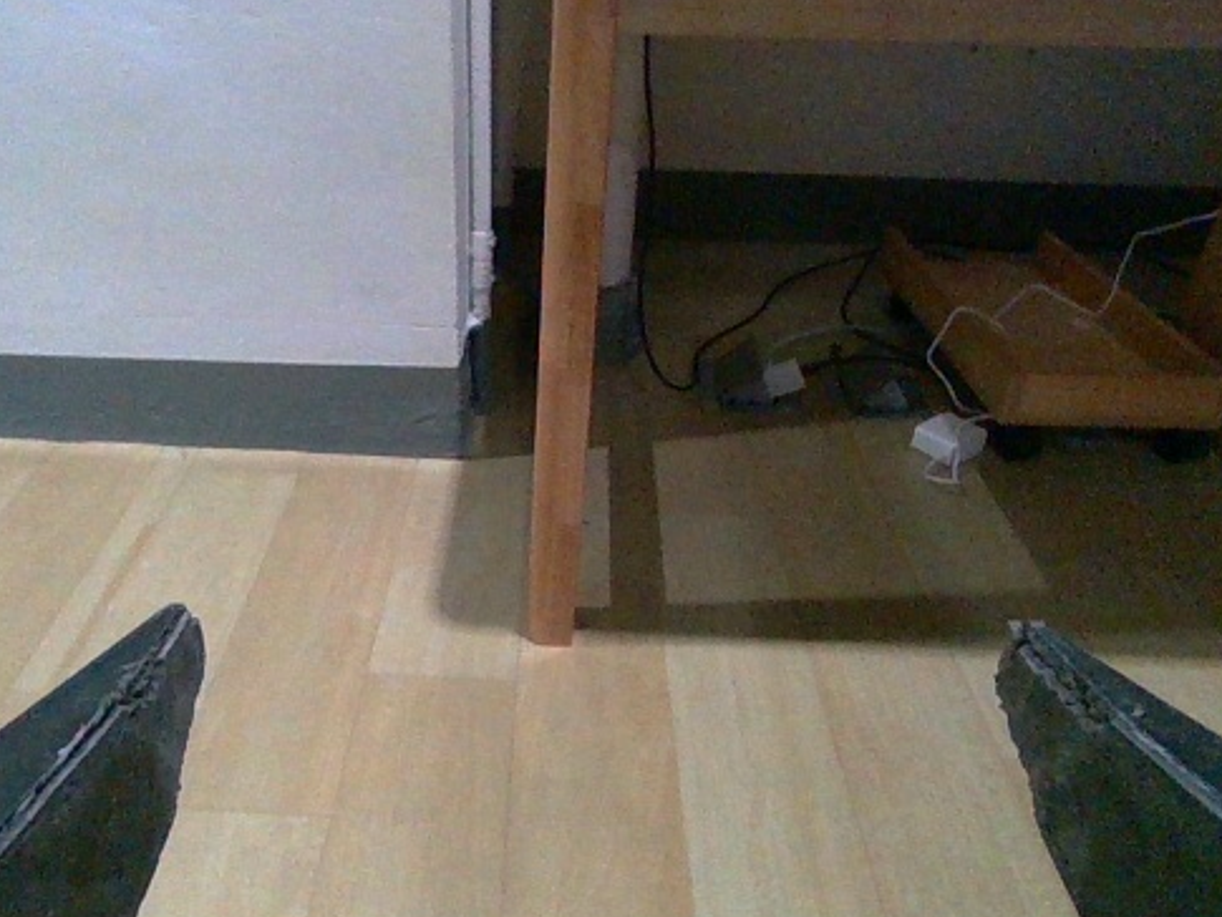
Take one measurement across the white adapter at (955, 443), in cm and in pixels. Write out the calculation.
Real size ≈ 6.6 cm
Endpoints: (919, 428), (976, 453)
Size in the image = √((976 − 919)² + (453 − 428)²) = 62 px
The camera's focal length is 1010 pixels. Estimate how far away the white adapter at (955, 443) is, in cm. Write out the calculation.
Distance from the camera = focal length × real size ÷ size in the image = 1010 × 6.6 ÷ 62 = 107.5 cm
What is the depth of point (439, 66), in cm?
89.5
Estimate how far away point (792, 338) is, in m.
1.348
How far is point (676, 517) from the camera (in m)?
1.020
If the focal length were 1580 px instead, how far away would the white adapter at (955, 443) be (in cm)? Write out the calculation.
Distance from the camera = focal length × real size ÷ size in the image = 1580 × 6.6 ÷ 62 = 168.2 cm
